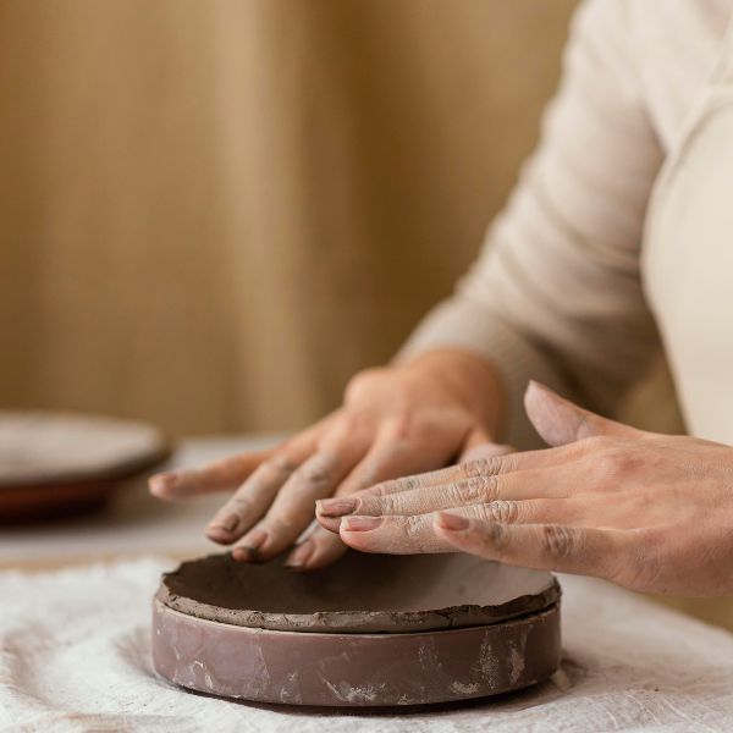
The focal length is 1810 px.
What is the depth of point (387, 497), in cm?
75.5
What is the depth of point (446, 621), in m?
0.72
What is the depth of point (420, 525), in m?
0.72
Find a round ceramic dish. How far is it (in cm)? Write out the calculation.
Pixel: (358, 629)
Edges: (153, 633), (556, 629)
Apparent span = √((556 - 153)² + (633 - 629)²) = 403 px
Real span ≈ 16.5 cm
Depth = focal length × real span / apparent span = 1810 × 16.5 / 403 = 74.1 cm
